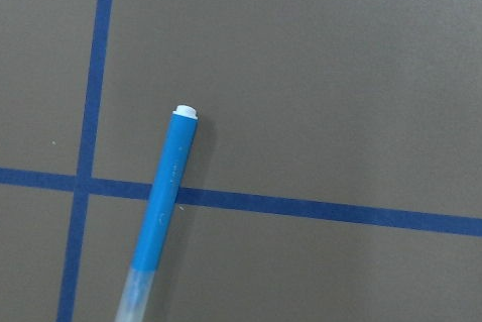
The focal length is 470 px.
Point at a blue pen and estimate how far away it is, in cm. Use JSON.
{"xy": [184, 122], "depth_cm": 27.1}
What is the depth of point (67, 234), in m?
0.286
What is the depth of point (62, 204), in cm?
28.8
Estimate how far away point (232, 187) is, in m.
0.277
